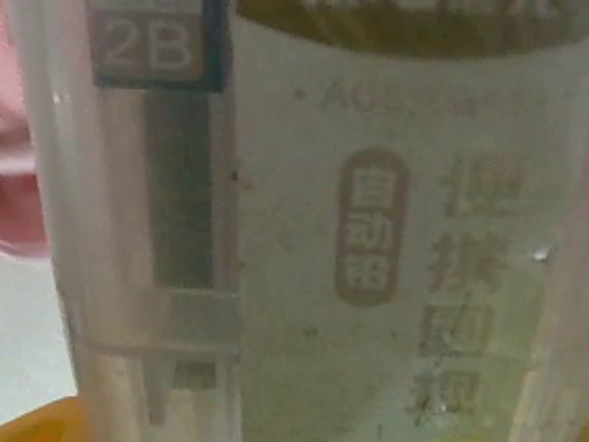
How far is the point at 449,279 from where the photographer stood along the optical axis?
0.202 feet

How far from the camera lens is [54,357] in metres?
0.310

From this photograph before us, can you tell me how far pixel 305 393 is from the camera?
2.67 inches

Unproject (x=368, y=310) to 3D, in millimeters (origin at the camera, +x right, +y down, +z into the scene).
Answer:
(6, 7, 64)

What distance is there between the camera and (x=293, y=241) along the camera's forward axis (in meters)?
0.062

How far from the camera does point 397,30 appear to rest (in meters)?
0.053

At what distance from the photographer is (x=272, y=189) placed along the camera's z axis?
2.36 inches

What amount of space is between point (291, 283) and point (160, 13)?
2.2 centimetres

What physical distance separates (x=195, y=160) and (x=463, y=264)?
0.84 inches

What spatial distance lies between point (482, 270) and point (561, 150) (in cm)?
1.1

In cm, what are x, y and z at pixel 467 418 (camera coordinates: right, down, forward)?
(1.5, 1.6, 6.9)

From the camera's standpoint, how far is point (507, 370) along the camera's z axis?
0.219ft

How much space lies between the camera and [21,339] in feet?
1.025

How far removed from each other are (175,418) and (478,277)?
1.15 inches

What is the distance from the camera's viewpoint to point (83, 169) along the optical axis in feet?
0.210

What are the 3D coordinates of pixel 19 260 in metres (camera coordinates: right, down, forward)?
(-0.098, 0.014, 0.294)
